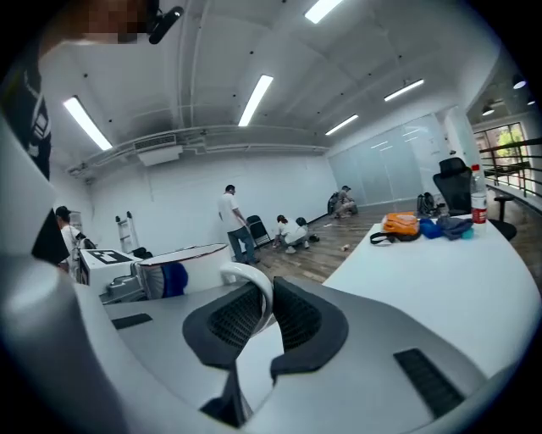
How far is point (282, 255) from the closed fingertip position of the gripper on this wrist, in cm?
261.2

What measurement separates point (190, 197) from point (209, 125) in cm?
202.5

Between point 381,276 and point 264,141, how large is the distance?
13.302ft

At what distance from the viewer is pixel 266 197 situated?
3.81m

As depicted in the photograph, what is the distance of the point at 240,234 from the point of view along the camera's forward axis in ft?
7.56

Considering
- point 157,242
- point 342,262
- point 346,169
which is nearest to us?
point 342,262

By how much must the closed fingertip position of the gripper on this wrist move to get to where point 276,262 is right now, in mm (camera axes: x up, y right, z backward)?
(-863, 162, -2224)

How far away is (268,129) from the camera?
3.56m

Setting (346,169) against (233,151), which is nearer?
(233,151)

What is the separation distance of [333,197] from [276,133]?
9.115 feet

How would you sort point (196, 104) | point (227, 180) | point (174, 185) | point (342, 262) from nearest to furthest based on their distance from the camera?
point (342, 262), point (196, 104), point (174, 185), point (227, 180)

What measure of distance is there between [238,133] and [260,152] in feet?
3.09

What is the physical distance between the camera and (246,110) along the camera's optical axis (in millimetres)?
1927

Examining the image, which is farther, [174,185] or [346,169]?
[346,169]

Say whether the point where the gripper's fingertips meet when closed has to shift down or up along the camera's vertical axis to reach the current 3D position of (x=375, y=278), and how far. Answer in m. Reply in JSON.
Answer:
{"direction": "down", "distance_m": 0.135}

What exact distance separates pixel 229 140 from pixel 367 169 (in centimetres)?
468.0

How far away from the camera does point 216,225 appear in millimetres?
3080

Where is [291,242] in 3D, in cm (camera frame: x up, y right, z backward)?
(-57.5, 46.7, -249.2)

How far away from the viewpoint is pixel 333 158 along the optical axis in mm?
4817

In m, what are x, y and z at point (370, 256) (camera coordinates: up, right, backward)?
(-0.158, 0.380, -0.388)

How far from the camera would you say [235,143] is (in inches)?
123.45

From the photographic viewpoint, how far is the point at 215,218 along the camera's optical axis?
308.8cm

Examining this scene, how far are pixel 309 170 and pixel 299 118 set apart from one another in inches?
76.93

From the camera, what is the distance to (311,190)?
14.942 feet

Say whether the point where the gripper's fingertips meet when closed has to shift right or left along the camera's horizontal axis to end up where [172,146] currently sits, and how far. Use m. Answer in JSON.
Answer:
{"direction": "left", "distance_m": 2.070}

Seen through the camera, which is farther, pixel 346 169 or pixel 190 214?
pixel 346 169

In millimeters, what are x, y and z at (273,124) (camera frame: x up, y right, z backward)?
(3047, 164, -3813)
